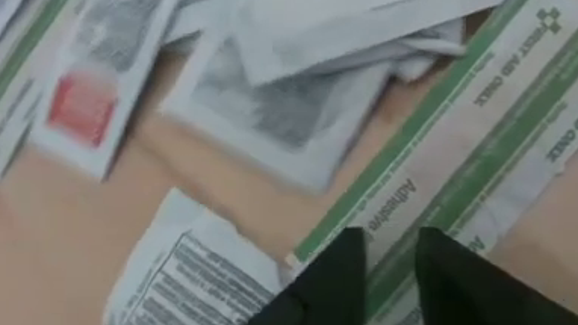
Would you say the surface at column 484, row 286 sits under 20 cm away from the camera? Yep.
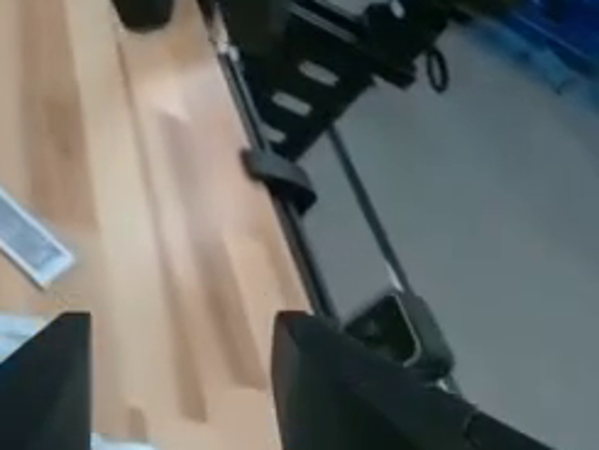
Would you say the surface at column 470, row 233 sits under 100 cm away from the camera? Nope.
